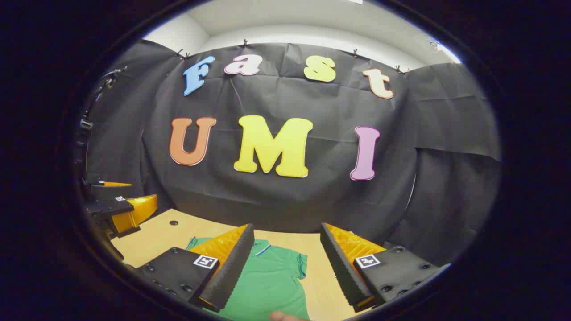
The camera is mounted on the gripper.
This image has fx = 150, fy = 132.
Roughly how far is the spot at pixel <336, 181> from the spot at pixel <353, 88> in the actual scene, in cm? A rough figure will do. I get 59 cm.
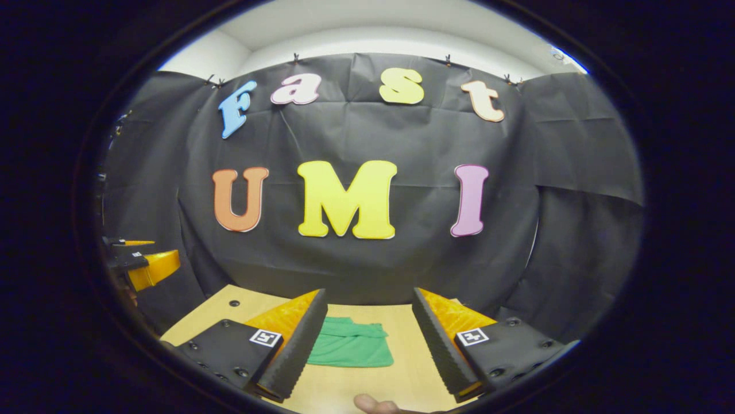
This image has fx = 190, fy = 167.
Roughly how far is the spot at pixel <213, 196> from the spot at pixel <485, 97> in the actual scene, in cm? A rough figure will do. I get 134 cm.
